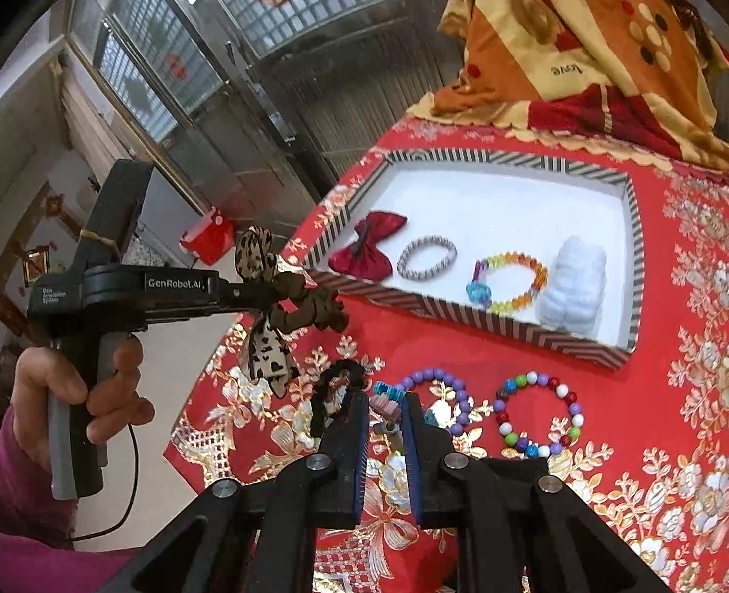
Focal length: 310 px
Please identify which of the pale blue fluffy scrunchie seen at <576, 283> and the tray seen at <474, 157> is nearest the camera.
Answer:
The pale blue fluffy scrunchie
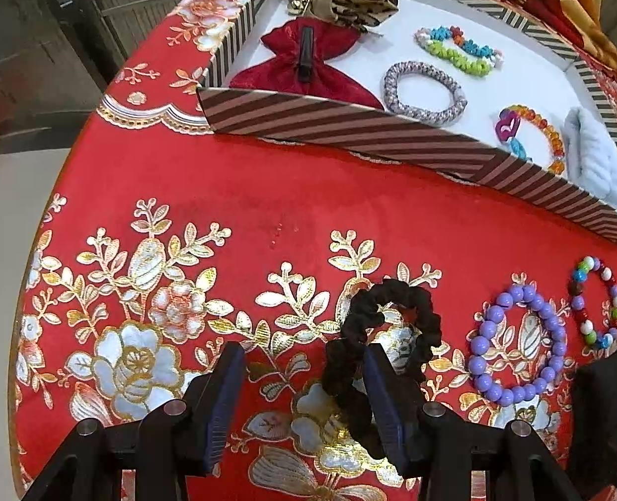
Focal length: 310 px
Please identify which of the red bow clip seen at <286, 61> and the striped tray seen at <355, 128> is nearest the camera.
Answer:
The striped tray
